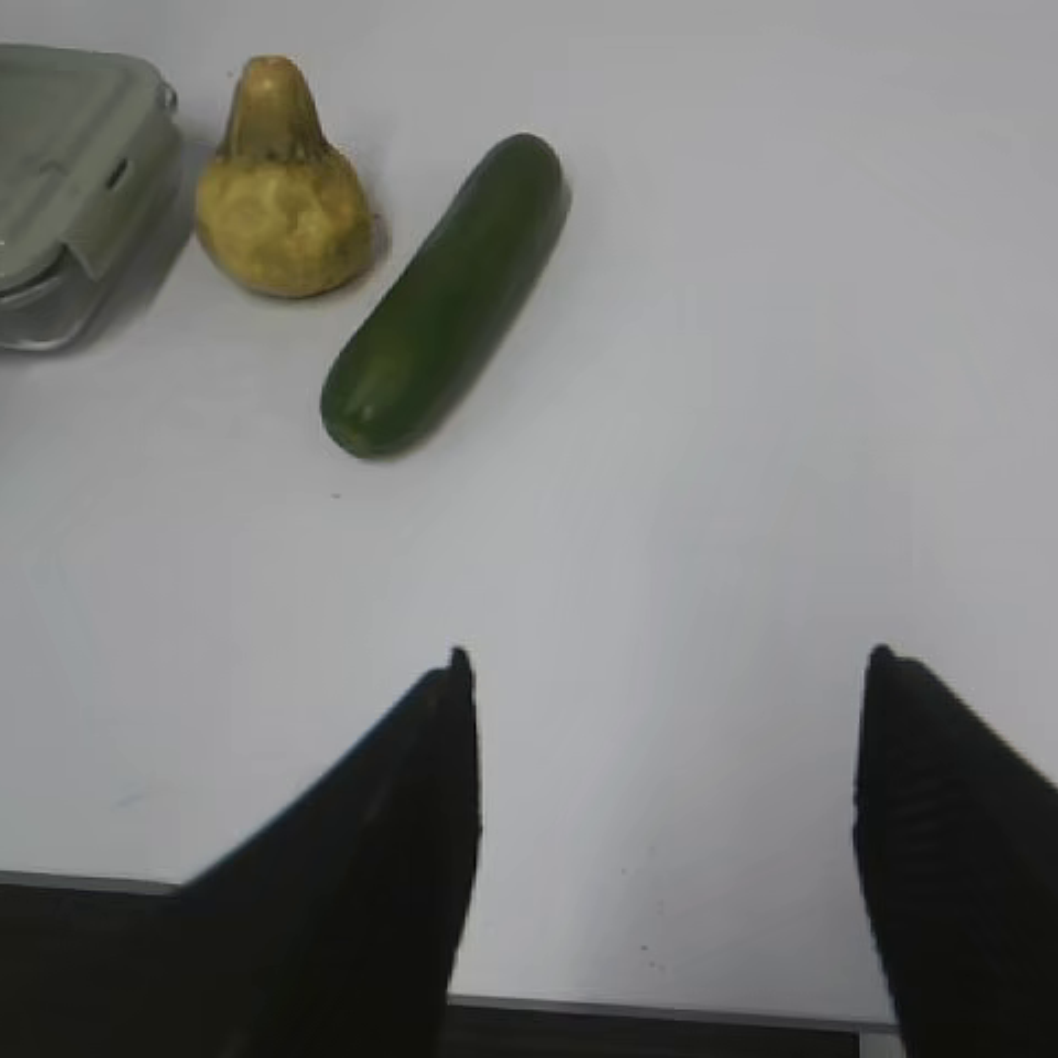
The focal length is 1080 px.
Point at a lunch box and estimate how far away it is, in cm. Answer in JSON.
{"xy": [54, 188], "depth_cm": 40.9}
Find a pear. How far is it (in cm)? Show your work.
Location: (283, 188)
Opposite edges: (197, 227), (338, 150)
Span in pixels = √((338 − 197)² + (227 − 150)²) = 161 px
Physical span ≈ 6.2 cm
Depth = focal length × physical span ÷ span in pixels = 1080 × 6.2 ÷ 161 = 41.6 cm
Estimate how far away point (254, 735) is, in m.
0.346
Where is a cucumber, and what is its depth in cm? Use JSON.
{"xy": [444, 294], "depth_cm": 41.0}
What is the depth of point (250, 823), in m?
0.330
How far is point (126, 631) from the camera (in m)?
0.368
